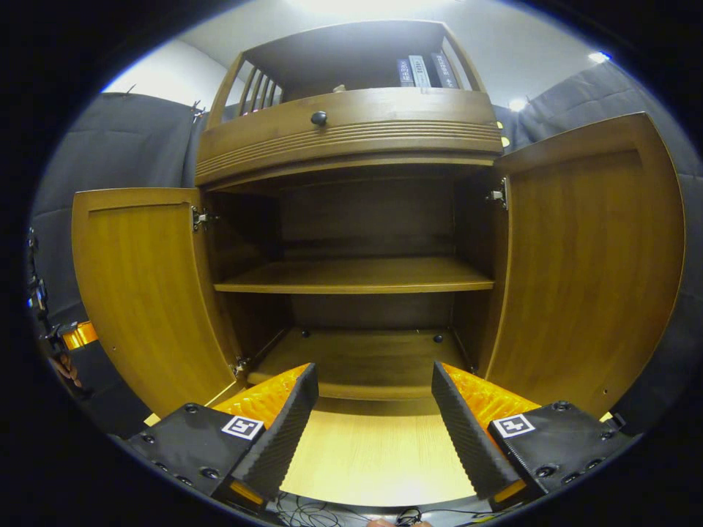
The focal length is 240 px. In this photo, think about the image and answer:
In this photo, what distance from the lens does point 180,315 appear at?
0.330 meters

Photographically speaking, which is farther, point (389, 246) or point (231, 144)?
point (389, 246)

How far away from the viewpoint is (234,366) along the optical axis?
17.95 inches

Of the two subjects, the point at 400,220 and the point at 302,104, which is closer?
the point at 302,104

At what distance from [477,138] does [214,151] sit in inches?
17.60

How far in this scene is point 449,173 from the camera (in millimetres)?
427

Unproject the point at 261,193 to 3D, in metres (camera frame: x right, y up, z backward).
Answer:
(-0.255, 0.220, -0.596)

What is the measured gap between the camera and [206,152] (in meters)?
0.341

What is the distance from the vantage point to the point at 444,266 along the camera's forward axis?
464 mm

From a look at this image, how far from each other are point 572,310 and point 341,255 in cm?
61.5

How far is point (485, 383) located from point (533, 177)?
0.835 feet

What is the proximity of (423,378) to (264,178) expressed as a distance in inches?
22.53

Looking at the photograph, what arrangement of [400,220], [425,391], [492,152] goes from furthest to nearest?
1. [400,220]
2. [425,391]
3. [492,152]

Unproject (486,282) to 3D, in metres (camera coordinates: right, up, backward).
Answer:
(0.210, -0.034, -0.322)

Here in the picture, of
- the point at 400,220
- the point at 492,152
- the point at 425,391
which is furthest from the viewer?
the point at 400,220

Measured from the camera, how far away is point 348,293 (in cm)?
37.3

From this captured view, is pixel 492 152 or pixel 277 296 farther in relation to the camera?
pixel 277 296

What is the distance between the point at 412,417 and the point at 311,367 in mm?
470

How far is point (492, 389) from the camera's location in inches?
3.51

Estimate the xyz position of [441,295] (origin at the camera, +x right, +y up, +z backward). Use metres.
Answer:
(0.278, -0.112, -0.679)

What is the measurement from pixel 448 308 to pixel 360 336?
0.298 m

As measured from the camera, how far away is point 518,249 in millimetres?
255

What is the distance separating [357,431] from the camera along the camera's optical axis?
399 millimetres
